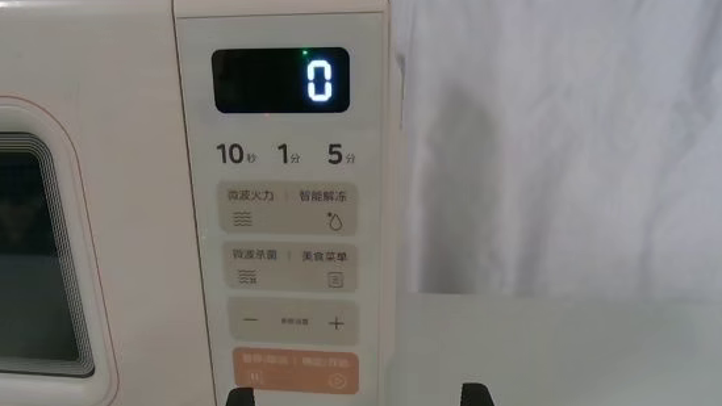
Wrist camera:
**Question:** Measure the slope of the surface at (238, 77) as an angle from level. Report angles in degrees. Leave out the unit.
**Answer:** 89

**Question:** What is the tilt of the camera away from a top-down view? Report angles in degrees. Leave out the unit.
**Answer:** 72

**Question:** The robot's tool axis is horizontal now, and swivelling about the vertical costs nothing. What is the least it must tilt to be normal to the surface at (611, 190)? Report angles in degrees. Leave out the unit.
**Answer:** 1

